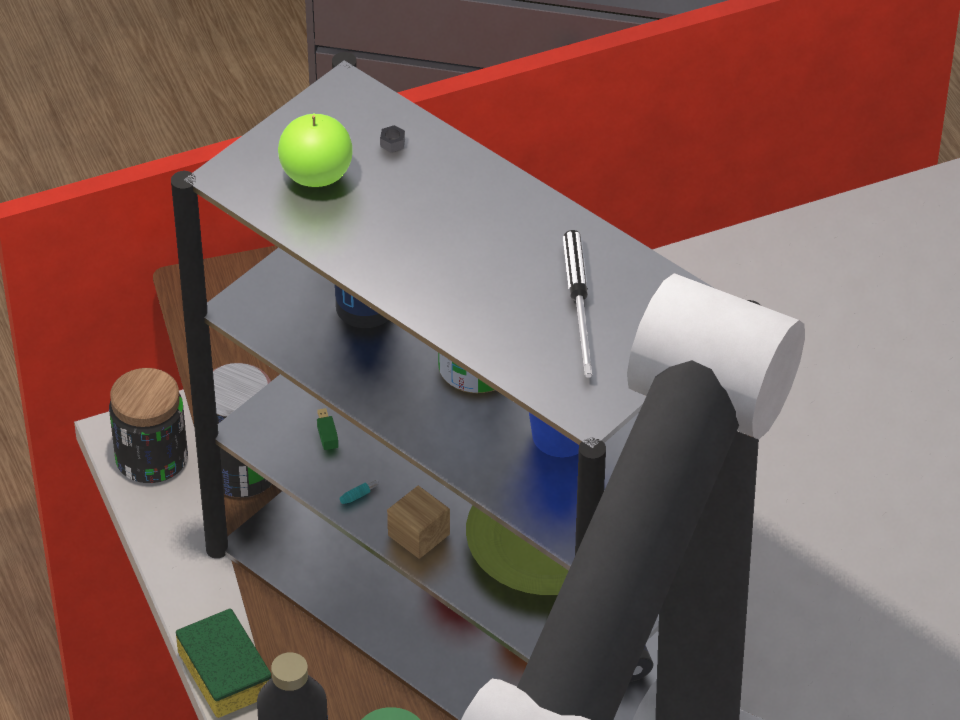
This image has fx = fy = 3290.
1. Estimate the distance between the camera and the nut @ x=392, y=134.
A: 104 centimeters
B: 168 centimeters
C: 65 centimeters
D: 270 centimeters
D
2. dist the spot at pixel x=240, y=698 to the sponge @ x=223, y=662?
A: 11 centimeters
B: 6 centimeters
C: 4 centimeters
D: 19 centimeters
C
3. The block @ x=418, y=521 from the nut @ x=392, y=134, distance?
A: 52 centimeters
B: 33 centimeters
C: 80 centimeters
B
